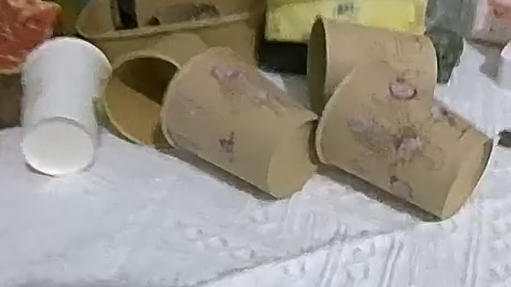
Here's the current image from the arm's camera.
will need to grip the brown paper bowl at column 223, row 111, how wide is it
Reply in plain English.
About 6 centimetres, judging by the image.

What size is the brown paper bowl at column 223, row 111 along its longest edge? Reply in plain English.
About 10 centimetres.

depth from camera for the brown paper bowl at column 223, row 111
Reply in plain English.
I'd estimate 32 centimetres.

